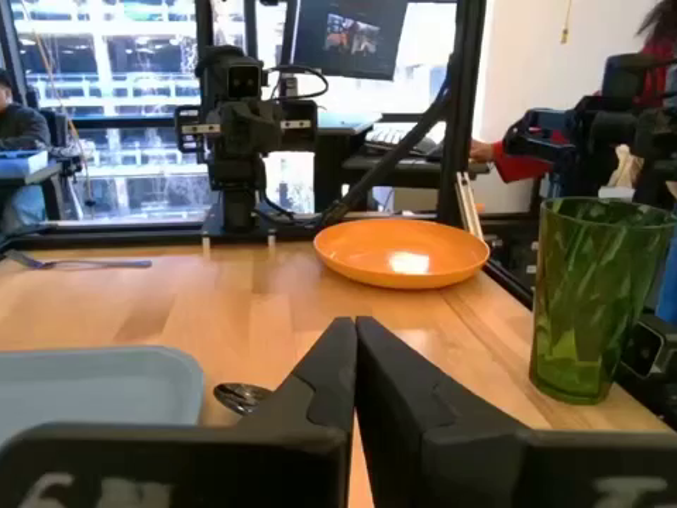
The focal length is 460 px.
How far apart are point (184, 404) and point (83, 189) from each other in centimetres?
310.1

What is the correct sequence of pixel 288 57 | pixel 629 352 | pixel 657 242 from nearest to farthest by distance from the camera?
pixel 657 242 < pixel 629 352 < pixel 288 57

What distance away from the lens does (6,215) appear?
2115mm

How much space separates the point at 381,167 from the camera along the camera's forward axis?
0.76 meters

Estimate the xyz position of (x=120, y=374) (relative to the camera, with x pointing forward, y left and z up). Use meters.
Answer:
(0.393, 0.195, -0.108)

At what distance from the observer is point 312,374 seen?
7.3cm

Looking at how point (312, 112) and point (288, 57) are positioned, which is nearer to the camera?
point (312, 112)

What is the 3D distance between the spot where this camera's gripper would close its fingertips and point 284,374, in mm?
324

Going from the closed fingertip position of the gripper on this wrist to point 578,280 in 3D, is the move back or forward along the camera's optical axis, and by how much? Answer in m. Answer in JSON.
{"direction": "forward", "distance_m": 0.252}

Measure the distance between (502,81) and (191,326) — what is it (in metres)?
2.84

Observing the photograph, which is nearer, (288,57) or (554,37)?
(288,57)

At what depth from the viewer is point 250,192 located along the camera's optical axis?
748 millimetres

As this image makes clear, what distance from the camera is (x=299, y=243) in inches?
30.94

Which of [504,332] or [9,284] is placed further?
[9,284]

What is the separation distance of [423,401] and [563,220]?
338mm

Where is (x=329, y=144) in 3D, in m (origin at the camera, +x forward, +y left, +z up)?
(1.147, 0.026, 0.273)

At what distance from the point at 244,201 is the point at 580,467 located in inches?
29.20

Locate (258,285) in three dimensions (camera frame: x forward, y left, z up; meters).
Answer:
(0.614, 0.109, -0.043)

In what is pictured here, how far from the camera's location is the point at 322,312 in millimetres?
540

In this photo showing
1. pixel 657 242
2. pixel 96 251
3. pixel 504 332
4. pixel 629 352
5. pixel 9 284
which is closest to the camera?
pixel 657 242

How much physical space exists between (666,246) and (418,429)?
370 mm

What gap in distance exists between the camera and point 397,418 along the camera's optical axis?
0.231 ft

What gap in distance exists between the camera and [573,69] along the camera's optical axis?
2.88 meters

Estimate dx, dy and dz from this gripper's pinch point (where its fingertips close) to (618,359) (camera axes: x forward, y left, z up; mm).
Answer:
(278, -227, -67)

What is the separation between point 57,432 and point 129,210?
3.40m

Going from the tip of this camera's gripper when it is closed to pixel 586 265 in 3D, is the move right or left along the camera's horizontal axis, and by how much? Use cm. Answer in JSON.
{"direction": "right", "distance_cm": 18.4}

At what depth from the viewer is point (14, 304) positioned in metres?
0.54
